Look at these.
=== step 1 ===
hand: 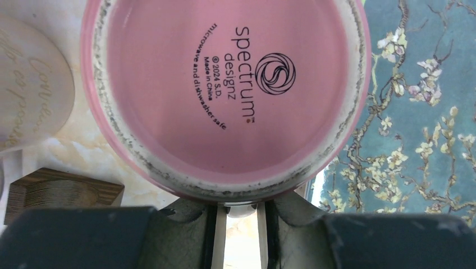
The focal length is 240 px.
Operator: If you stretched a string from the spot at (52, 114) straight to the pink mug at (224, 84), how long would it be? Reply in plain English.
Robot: Somewhere around 0.130 m.
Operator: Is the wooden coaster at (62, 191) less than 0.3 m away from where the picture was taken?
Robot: Yep
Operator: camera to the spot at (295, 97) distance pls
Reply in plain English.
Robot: Roughly 0.082 m.
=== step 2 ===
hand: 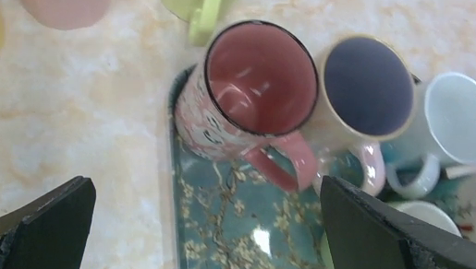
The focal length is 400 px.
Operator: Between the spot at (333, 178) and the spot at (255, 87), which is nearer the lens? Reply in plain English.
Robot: That's the spot at (333, 178).
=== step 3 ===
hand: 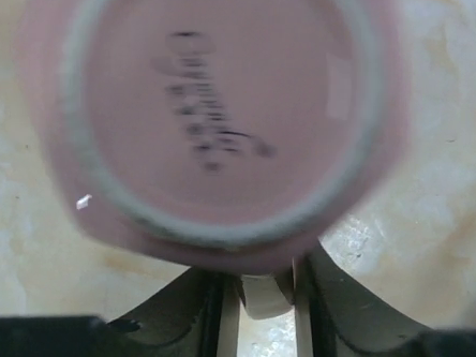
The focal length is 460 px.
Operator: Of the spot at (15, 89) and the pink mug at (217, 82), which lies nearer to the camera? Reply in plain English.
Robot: That's the pink mug at (217, 82).
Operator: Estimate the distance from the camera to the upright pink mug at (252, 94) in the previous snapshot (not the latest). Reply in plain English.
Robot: About 0.372 m.
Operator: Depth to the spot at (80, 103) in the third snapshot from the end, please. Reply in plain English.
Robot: 0.171 m or so.
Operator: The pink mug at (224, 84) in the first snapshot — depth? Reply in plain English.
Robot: 0.080 m or so.
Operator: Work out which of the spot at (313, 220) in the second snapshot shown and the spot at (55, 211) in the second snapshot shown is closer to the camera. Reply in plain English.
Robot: The spot at (55, 211) in the second snapshot shown, I think.
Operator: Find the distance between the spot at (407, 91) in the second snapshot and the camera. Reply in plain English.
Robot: Close to 0.330 m.
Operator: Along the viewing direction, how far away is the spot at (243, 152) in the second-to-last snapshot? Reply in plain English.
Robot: I'd say 0.327 m.
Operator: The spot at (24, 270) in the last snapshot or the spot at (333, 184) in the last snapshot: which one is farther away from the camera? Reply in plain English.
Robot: The spot at (24, 270) in the last snapshot.
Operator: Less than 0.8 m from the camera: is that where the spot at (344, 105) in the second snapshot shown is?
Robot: Yep
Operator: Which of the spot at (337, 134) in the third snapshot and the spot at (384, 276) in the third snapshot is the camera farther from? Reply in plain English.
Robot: The spot at (384, 276) in the third snapshot is farther.
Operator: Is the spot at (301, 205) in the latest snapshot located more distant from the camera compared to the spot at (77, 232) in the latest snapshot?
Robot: Nope
